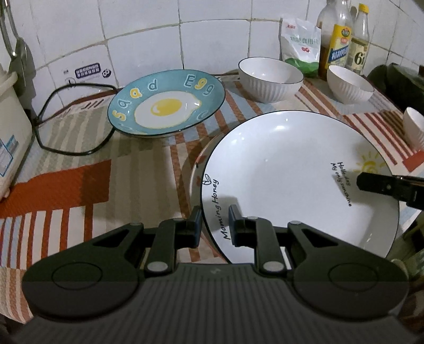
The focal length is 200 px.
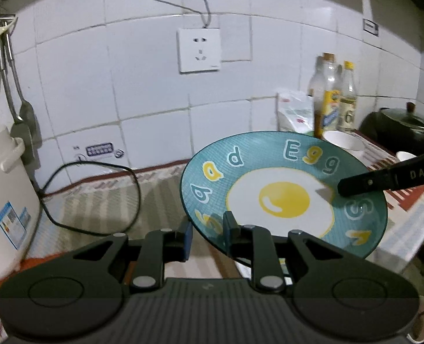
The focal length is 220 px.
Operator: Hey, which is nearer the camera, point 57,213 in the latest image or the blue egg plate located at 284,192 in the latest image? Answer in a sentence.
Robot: The nearer one is the blue egg plate located at 284,192 in the latest image.
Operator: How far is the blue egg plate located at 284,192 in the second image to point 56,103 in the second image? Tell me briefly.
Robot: Best guess: 0.433 m.
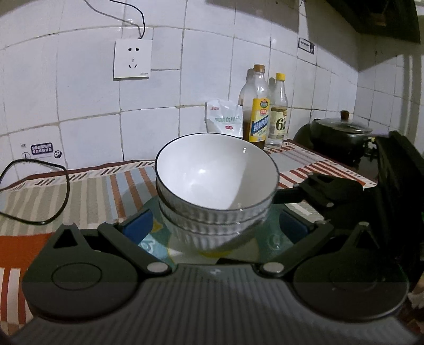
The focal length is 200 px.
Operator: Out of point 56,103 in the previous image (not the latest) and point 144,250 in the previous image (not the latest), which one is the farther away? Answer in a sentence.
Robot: Point 56,103 in the previous image (not the latest), it's more distant.
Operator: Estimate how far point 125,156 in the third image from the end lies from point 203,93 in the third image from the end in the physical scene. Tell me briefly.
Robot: roughly 0.175 m
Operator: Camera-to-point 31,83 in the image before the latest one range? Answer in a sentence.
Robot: It's roughly 0.292 m from the lens.
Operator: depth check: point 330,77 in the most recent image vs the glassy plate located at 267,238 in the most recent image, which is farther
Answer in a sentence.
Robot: Point 330,77 in the most recent image is further away.
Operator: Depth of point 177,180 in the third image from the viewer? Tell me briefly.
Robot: Roughly 0.190 m from the viewpoint.
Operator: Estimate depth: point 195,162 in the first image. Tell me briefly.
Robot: 0.251 m or so.
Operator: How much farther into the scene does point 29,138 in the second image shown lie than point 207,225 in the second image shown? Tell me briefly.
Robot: Close to 0.155 m.
